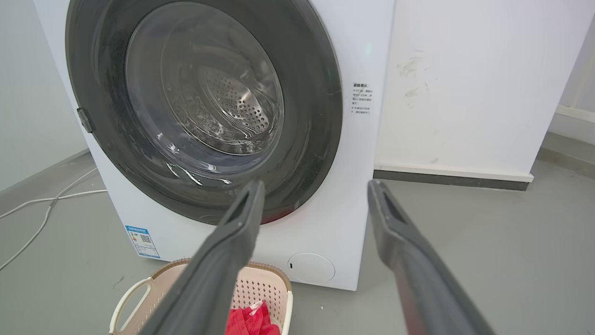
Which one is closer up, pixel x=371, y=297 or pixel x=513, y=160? pixel x=371, y=297
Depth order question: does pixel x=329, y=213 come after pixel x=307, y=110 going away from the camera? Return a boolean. true
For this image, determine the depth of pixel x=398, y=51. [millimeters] 877 mm
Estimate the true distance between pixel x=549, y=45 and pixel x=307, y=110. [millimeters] 920 mm
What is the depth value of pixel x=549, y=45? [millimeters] 776 mm
